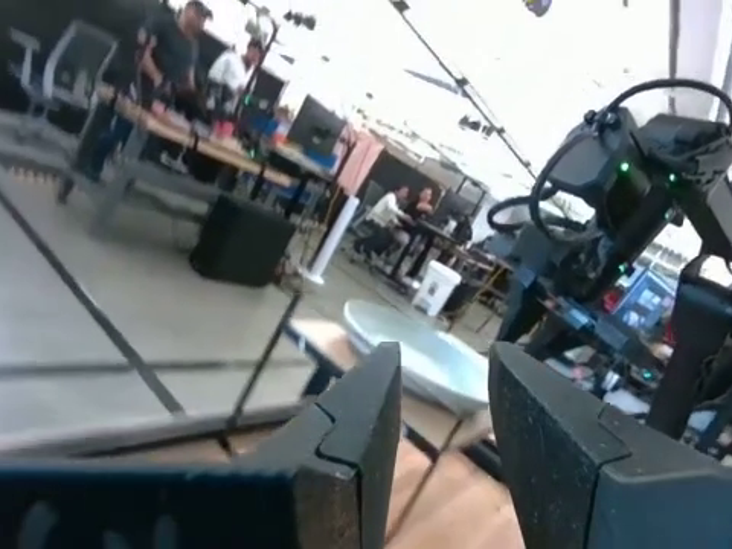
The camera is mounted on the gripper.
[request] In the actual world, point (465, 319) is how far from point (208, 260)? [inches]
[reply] 102.1 in
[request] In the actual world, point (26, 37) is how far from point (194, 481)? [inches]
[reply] 202.2 in
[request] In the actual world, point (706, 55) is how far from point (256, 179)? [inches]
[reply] 125.5 in
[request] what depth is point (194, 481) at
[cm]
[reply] 3.6 cm
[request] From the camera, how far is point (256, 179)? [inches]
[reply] 156.7 in
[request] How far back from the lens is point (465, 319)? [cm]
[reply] 499.4 cm
